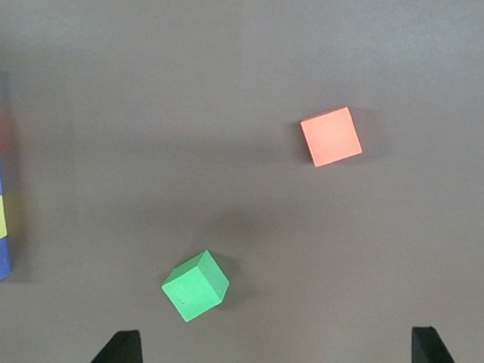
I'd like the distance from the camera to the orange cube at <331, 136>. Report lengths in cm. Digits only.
57.1
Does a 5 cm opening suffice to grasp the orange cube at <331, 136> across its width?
Nope
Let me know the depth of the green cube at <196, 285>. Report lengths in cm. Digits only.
61.3
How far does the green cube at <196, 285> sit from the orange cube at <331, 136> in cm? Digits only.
26.9
